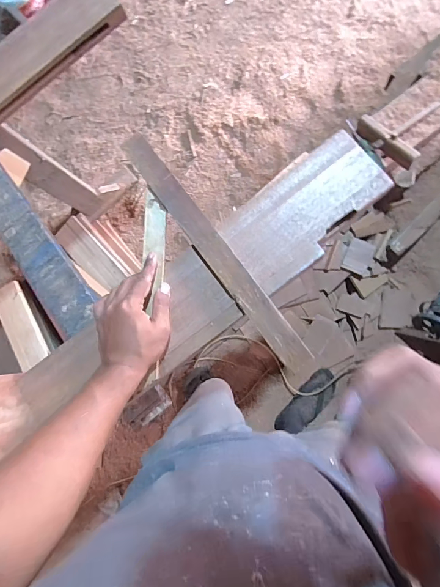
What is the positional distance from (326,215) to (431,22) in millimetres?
1329

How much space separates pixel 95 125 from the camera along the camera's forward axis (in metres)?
1.48

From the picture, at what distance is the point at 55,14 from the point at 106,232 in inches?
32.62

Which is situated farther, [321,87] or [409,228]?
[321,87]

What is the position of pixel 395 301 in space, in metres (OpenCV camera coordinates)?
(0.604, 0.026, 1.221)

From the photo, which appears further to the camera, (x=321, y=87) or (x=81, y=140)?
(x=81, y=140)

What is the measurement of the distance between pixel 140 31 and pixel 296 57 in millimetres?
641

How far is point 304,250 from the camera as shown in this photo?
0.49 metres

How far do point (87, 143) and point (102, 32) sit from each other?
0.88 meters

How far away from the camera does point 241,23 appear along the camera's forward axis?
139.7cm

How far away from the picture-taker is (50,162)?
3.538 feet

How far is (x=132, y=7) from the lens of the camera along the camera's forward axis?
1.43m

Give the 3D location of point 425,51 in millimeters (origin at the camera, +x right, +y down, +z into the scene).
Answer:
(633, -749, 1094)

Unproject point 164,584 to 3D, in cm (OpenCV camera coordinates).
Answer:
(-3.0, 15.5, 18.8)

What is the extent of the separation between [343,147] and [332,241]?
2.279 ft

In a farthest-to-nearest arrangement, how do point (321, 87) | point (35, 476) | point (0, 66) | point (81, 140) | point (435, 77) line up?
point (81, 140), point (321, 87), point (435, 77), point (0, 66), point (35, 476)

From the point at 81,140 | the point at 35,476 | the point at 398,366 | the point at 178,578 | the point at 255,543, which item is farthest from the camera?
the point at 81,140

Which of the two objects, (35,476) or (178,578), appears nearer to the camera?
(178,578)

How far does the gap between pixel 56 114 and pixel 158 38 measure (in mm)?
524

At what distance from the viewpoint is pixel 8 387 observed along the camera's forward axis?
514 millimetres

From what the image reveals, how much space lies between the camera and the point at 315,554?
0.26m

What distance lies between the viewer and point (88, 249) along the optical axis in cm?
126.7

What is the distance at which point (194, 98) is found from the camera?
140.3cm
